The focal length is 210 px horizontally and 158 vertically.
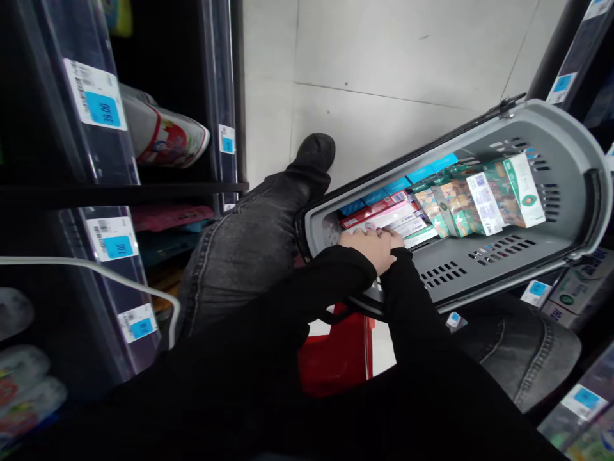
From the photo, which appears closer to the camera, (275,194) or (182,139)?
(275,194)

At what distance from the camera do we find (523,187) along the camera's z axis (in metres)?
0.300

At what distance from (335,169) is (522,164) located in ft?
1.514

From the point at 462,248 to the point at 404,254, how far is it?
0.675ft

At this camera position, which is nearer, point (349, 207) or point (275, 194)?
point (275, 194)

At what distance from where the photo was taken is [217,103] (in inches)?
20.90

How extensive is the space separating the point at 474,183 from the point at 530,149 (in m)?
0.111

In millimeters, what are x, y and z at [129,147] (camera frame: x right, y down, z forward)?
(-232, -150, 348)

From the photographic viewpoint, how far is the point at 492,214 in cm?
38.2

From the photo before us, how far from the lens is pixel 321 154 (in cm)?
56.1

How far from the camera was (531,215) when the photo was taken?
0.318 meters

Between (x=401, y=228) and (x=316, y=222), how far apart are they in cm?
30.6

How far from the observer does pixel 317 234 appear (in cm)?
34.6

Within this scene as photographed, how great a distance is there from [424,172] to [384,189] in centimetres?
10.1

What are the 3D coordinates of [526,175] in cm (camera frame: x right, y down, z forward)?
(40.2, -13.6, 29.2)

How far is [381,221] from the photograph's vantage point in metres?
0.472

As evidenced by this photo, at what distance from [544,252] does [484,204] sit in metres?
0.167

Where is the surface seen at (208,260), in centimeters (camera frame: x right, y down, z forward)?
(-9.3, 3.8, 23.4)

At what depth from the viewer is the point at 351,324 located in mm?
412

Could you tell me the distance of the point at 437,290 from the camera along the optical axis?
0.386 metres
